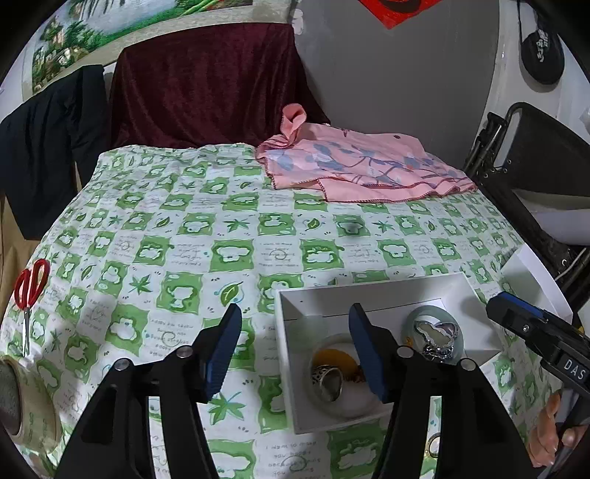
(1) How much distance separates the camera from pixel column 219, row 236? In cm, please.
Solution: 24.1 cm
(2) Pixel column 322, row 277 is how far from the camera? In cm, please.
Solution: 22.1 cm
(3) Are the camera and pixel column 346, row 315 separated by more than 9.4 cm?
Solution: yes
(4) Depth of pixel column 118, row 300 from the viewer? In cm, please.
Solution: 16.6 cm
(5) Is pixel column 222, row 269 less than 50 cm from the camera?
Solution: yes
